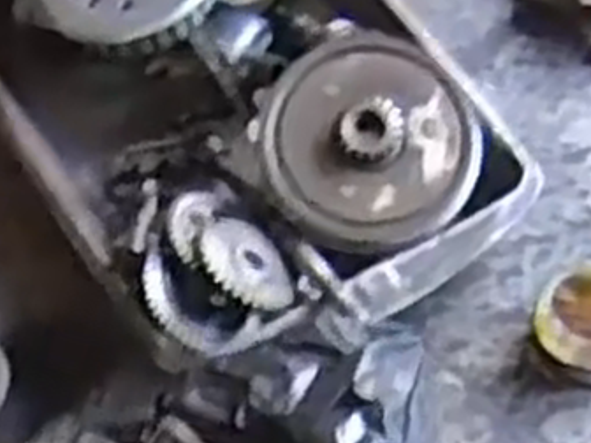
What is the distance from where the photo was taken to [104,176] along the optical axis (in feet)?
2.695

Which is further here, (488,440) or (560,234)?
(560,234)

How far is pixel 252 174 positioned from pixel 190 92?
70mm

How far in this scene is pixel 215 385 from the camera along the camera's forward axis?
2.028ft

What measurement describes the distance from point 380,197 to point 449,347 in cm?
9.3

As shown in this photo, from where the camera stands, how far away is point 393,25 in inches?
35.14

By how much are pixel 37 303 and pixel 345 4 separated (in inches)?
10.70

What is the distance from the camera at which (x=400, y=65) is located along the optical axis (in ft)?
2.606

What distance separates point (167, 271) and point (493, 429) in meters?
0.194

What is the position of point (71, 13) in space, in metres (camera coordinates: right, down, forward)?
(-0.130, -0.121, 0.829)

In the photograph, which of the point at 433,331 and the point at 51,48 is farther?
the point at 51,48

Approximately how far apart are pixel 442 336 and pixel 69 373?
0.693 ft

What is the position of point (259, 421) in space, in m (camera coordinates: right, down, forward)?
(-0.015, 0.083, 0.587)

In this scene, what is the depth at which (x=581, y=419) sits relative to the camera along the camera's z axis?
756mm

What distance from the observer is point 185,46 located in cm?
82.6

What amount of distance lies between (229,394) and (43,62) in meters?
0.351

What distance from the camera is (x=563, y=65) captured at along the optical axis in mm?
888

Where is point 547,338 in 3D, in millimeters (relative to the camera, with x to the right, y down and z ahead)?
(137, 63, 758)

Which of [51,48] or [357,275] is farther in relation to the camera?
[51,48]

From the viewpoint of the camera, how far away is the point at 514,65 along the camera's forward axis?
0.894 m

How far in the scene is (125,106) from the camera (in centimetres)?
87.8
